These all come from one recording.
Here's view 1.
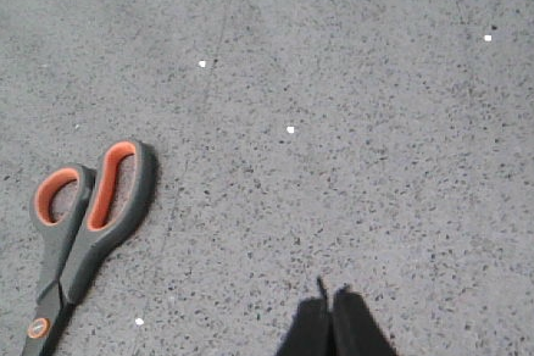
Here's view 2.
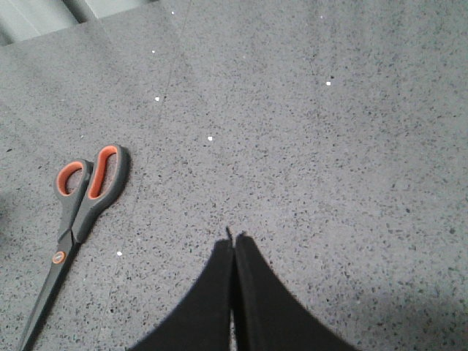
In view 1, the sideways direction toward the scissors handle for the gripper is left.
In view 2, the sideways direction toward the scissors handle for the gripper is left.
